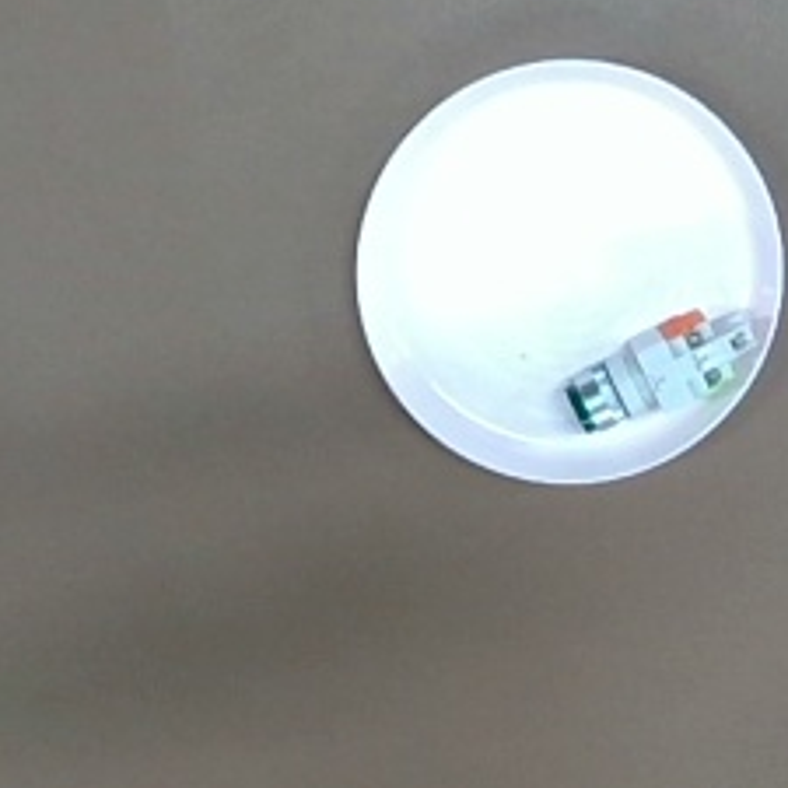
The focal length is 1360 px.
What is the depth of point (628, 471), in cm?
60.0
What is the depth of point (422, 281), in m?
0.60
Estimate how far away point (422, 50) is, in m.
0.59
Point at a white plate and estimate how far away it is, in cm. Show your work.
Location: (565, 204)
Endpoints: (358, 271), (782, 271)
Size in the image = 782 - 358 = 424 px
Physical size ≈ 18.5 cm
Depth = focal length × physical size / size in the image = 1360 × 18.5 / 424 = 59.3 cm
